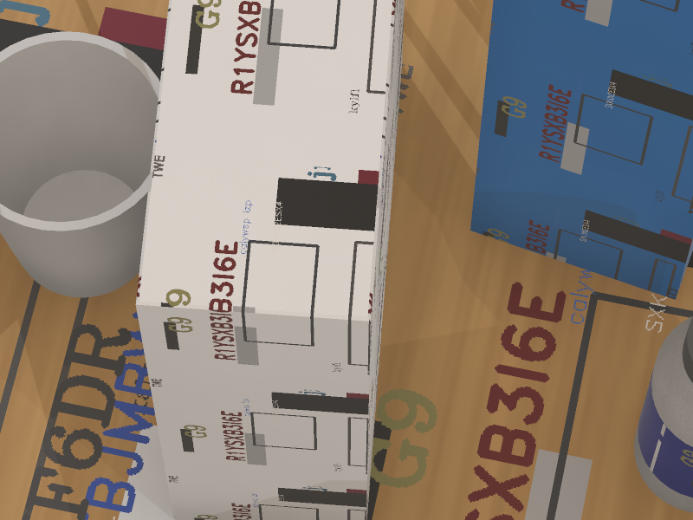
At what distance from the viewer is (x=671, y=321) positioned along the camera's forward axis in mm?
986

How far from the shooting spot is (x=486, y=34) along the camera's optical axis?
1026mm

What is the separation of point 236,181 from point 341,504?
16.8cm

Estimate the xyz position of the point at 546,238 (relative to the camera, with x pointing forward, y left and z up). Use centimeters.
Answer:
(98.1, -6.5, 0.7)

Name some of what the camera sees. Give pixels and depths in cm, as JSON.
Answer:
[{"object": "cup", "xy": [75, 159], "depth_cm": 99.6}]

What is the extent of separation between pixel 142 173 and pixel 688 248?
179mm

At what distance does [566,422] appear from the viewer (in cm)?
97.3

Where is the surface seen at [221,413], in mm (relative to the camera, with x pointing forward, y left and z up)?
(860, 36, -44)

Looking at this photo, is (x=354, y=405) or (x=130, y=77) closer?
(x=354, y=405)

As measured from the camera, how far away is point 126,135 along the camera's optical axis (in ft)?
3.190

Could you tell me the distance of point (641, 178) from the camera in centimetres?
91.3

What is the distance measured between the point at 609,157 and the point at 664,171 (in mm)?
18

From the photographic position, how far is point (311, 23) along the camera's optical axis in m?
0.814

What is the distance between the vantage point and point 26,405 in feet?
3.199

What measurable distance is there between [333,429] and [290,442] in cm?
1.9

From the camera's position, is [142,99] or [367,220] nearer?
[367,220]

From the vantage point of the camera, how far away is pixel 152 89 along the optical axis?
93.0 centimetres

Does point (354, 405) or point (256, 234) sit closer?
point (256, 234)
